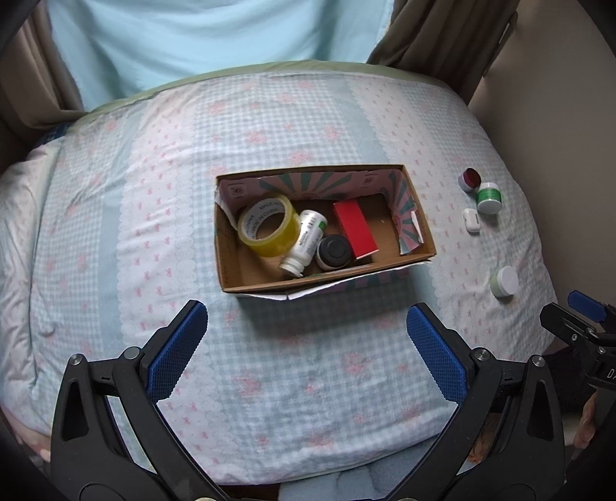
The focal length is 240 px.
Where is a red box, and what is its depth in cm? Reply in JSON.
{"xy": [354, 229], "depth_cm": 39.0}
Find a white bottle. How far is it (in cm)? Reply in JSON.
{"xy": [305, 244], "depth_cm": 36.5}
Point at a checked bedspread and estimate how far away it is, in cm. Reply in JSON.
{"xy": [115, 239], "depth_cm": 36.9}
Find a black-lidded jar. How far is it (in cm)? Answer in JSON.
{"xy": [333, 253], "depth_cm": 36.6}
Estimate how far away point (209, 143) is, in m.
0.47
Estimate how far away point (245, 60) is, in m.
0.72
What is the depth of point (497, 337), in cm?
37.0
